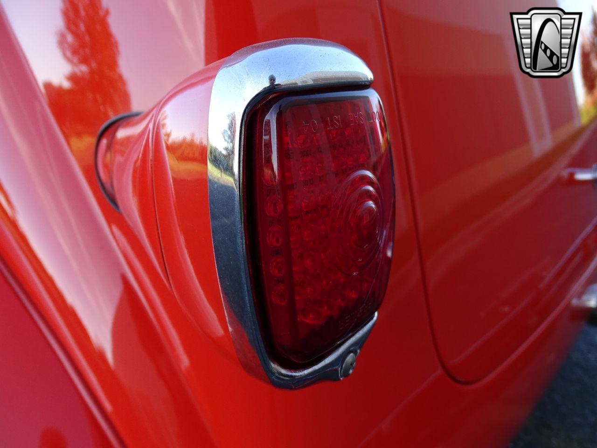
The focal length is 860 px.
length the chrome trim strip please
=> The real-world length of the chrome trim strip comes to approximately 13.2 cm.
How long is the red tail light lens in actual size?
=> The longest measurement of the red tail light lens is around 11.5 cm.
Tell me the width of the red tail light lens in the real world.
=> The true width of the red tail light lens is 6.3 cm.
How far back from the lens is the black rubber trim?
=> The camera is separated from the black rubber trim by 43.5 cm.
